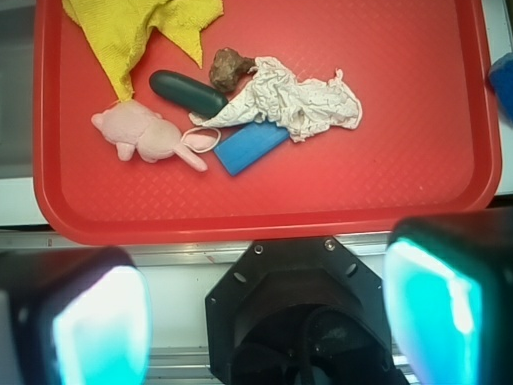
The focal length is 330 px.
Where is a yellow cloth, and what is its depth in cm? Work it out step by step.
Location: (141, 16)
Edge pixels: (90, 44), (220, 16)
Size in the image = √((220 - 90)² + (44 - 16)²) = 133 px
Real size ≈ 11.6 cm
Depth = focal length × real size / size in the image = 330 × 11.6 / 133 = 28.8 cm
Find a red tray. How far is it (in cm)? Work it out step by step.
Location: (406, 54)
Edge pixels: (34, 83), (488, 61)
Size in the image = √((488 - 34)² + (83 - 61)²) = 455 px
Real size ≈ 39.8 cm
Depth = focal length × real size / size in the image = 330 × 39.8 / 455 = 28.9 cm
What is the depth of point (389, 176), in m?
0.28
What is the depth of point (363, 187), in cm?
28.3
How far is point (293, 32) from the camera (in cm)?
29.3
